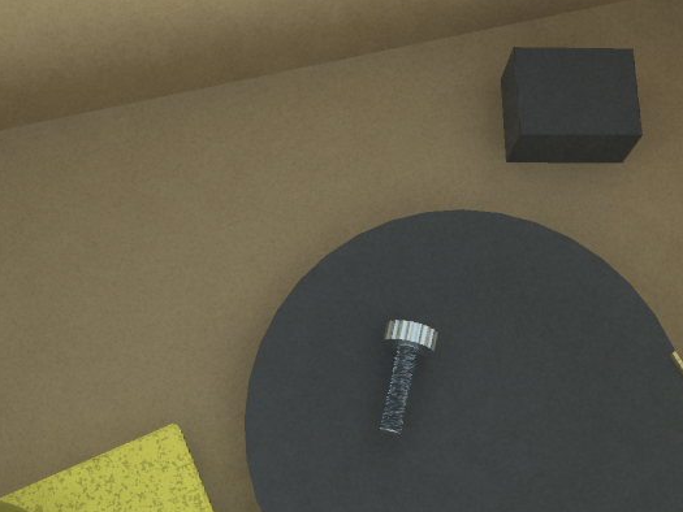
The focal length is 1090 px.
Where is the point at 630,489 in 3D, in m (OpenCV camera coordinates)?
(0.154, 0.124, 0.580)

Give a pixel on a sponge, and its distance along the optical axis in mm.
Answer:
(128, 506), 547 mm

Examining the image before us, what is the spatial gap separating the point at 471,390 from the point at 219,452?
142mm

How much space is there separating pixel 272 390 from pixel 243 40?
0.648 feet

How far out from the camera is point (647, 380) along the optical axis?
0.594m

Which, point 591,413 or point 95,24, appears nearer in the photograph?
point 95,24

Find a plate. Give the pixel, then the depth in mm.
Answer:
(491,415), 598 mm

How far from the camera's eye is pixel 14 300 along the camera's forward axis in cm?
61.0

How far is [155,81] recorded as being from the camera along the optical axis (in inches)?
24.94

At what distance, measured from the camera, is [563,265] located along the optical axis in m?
0.611

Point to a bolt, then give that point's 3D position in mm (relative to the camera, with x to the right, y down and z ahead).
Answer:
[403, 368], at (34, 60, 584)

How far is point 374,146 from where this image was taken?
650 mm

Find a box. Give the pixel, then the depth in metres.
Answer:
(570,105), 0.617 metres

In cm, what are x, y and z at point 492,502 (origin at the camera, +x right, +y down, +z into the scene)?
(8.1, 13.2, 58.3)

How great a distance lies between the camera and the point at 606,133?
2.011ft

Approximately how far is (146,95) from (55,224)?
93 mm

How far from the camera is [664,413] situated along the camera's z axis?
587 millimetres

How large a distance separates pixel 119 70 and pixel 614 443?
0.343 meters

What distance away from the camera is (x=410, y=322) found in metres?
0.582
